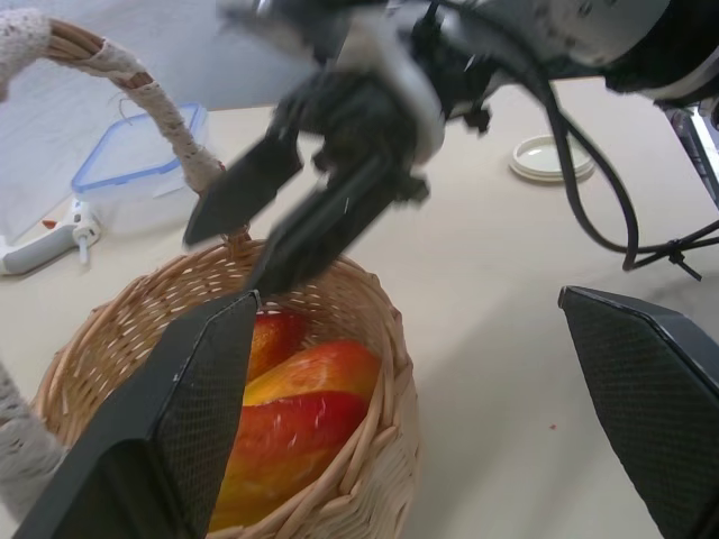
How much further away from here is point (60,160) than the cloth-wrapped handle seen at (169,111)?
42.5 cm
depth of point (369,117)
17.0 cm
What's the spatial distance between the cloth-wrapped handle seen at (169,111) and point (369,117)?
8.5 cm
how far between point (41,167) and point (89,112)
11.5 cm
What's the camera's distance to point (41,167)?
58.7 cm
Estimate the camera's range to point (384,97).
17.2 cm
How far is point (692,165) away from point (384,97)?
42.4 cm
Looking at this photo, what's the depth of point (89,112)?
64.5 cm
